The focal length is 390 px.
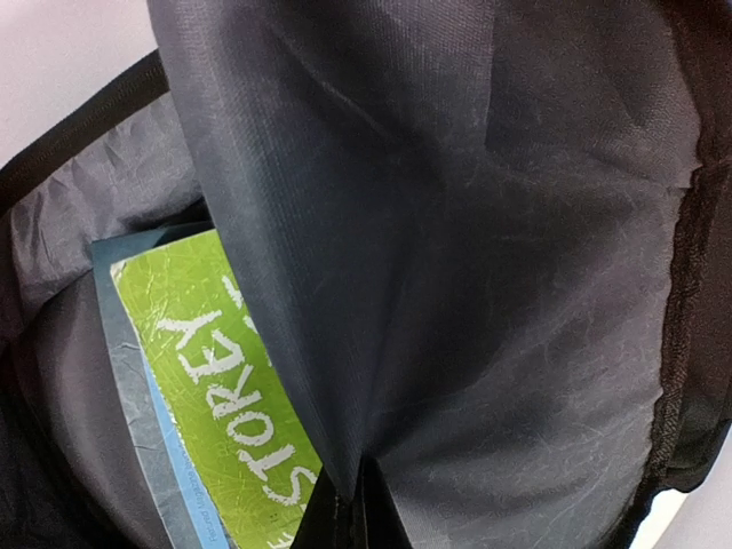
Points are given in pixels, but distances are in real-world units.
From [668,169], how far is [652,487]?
0.187 meters

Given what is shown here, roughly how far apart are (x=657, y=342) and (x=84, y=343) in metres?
0.272

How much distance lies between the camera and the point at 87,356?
13.6 centimetres

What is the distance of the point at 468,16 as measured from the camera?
0.126 metres

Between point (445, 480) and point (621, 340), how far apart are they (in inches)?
4.19

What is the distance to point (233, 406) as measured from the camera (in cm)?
9.7

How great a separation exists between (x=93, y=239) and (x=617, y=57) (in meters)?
0.241

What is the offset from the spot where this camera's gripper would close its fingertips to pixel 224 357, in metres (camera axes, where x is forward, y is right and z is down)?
(0.002, -0.036, -0.030)

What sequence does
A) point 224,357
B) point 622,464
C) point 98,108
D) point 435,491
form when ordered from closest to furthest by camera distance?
1. point 224,357
2. point 98,108
3. point 435,491
4. point 622,464

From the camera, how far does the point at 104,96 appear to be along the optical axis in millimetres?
119

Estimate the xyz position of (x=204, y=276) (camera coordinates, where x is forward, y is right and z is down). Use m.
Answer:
(0.093, -0.038, 0.000)

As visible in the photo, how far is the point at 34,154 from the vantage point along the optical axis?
4.60 inches

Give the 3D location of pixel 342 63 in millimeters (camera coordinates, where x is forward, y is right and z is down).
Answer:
(112, -5, -67)

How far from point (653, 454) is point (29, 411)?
330 mm

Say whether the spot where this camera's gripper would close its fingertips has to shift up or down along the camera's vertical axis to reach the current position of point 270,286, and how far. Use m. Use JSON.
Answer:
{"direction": "up", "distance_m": 0.049}

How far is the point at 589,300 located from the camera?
0.153 metres

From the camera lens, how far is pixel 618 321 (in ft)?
0.516

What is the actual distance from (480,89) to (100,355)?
0.186 metres

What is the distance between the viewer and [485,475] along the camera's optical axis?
0.149 metres

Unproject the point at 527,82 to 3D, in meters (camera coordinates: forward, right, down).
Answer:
(0.137, 0.069, -0.078)

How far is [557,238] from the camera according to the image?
0.481 ft

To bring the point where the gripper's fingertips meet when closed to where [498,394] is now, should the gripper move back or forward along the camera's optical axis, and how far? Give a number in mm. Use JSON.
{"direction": "forward", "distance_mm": 56}

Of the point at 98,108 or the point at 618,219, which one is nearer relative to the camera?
the point at 98,108

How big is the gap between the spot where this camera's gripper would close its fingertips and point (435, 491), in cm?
6.9

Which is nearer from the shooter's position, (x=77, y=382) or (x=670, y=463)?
(x=77, y=382)

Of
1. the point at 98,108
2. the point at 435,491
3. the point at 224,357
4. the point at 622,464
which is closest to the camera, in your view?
the point at 224,357
